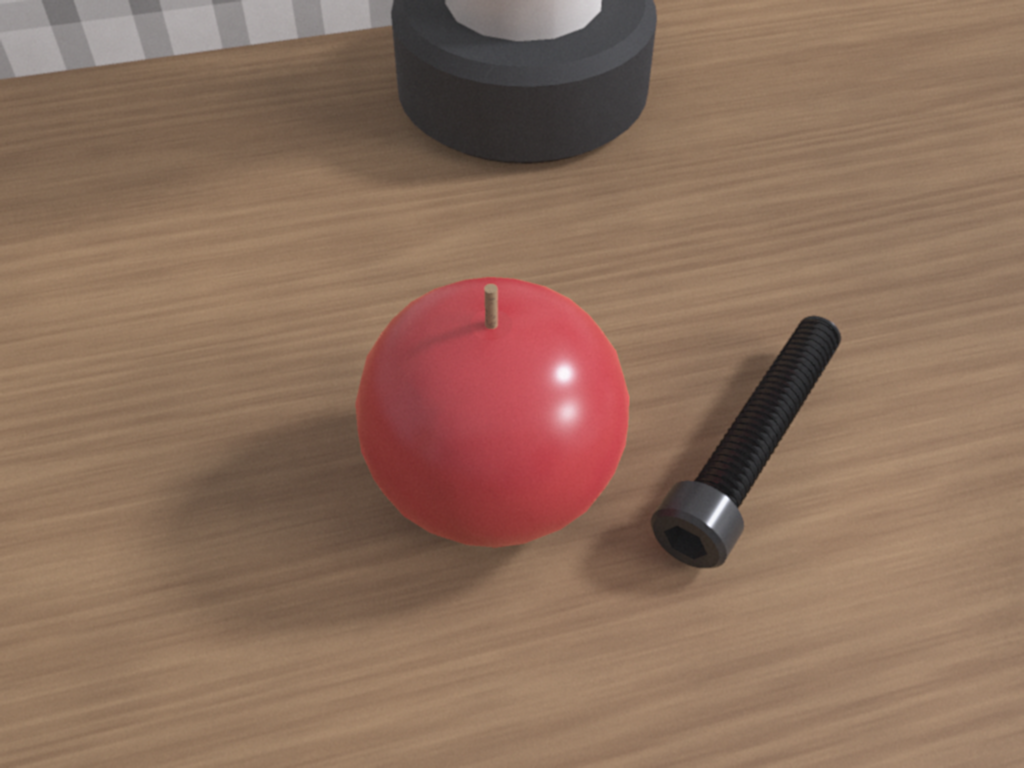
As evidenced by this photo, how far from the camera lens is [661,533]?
23.5cm

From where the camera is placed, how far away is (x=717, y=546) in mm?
226

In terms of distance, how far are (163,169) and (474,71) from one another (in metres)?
0.103

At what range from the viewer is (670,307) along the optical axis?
292 millimetres

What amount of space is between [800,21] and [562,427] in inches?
9.80

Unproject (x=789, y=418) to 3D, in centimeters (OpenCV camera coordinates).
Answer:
(6.6, 0.8, 25.1)

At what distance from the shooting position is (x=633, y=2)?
32.9 cm

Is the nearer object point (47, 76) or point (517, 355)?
point (517, 355)

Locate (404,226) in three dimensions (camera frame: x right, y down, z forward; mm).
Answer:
(-32, -47, 313)

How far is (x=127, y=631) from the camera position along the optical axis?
0.228m

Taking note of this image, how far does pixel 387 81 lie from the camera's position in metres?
0.362

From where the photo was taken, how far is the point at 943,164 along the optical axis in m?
0.333

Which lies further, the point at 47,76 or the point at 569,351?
the point at 47,76

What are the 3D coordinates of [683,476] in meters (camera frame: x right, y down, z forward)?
(0.041, 0.022, 0.255)

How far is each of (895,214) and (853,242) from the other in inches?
0.78

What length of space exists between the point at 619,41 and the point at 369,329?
11.6 cm

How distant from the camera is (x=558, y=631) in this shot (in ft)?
0.749

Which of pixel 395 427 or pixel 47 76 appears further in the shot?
pixel 47 76

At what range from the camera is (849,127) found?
1.134 ft

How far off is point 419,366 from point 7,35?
420 mm

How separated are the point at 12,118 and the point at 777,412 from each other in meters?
0.264
